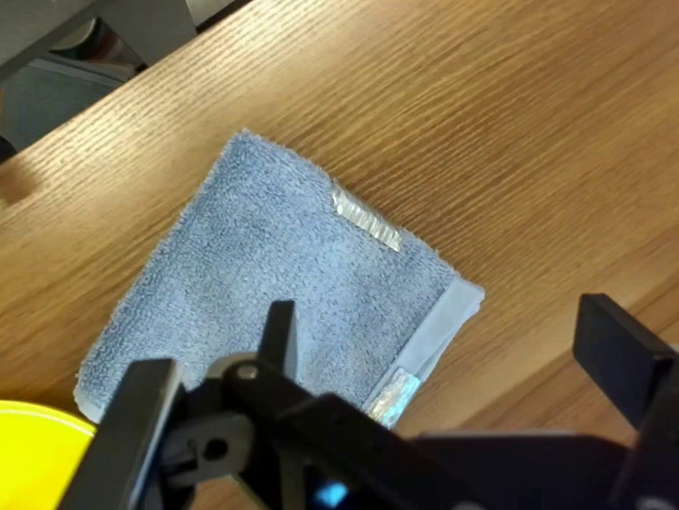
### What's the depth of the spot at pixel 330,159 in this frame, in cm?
The distance between the lens and the spot at pixel 330,159 is 29.7 cm.

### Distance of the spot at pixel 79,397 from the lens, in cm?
The distance from the camera to the spot at pixel 79,397 is 28.7 cm.

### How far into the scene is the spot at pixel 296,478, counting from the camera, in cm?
The camera is separated from the spot at pixel 296,478 by 9.6 cm.

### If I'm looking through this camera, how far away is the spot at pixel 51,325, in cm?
The spot at pixel 51,325 has a depth from the camera of 28.7 cm.

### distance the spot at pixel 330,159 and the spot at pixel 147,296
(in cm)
Straight-line distance, the spot at pixel 330,159 to the spot at pixel 147,296: 12.6 cm.

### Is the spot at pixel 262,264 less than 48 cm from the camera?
Yes

